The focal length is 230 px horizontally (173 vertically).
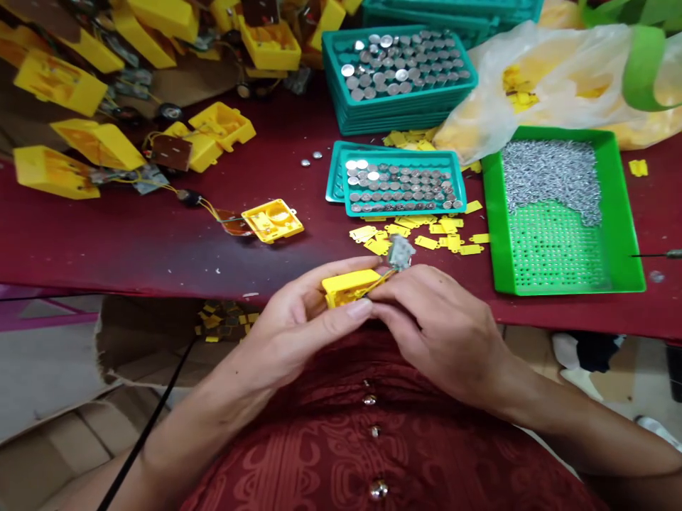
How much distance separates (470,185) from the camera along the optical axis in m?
0.267

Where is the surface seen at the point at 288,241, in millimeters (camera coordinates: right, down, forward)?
(-55, -20, 251)

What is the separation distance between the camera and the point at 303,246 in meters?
0.250

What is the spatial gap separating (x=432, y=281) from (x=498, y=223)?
6.34 inches

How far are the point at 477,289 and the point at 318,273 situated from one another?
0.191 meters

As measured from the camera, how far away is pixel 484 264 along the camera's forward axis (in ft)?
0.821

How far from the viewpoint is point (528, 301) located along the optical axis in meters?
0.244

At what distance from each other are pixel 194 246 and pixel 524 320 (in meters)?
0.378

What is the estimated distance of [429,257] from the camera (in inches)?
9.85

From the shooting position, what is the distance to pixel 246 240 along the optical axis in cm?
25.0

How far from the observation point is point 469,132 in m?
0.236

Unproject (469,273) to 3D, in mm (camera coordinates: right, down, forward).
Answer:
(146, 27, 249)

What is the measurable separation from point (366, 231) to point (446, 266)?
0.343 ft

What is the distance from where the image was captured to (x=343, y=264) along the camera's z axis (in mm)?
179

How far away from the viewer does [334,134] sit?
26.7cm

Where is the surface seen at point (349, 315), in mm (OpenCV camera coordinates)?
(5, 46, 133)

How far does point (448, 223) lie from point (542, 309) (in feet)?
0.556

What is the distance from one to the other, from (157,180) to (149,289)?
0.477ft
